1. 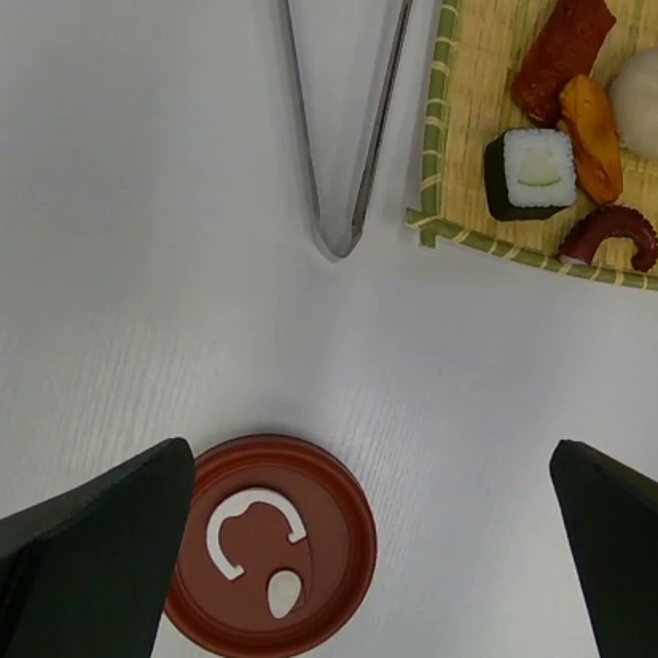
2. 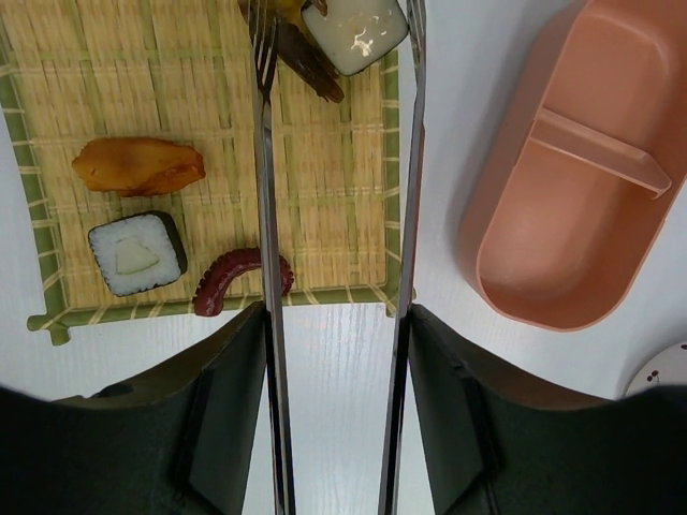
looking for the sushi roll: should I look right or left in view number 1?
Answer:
Right
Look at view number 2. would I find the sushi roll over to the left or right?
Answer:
Left
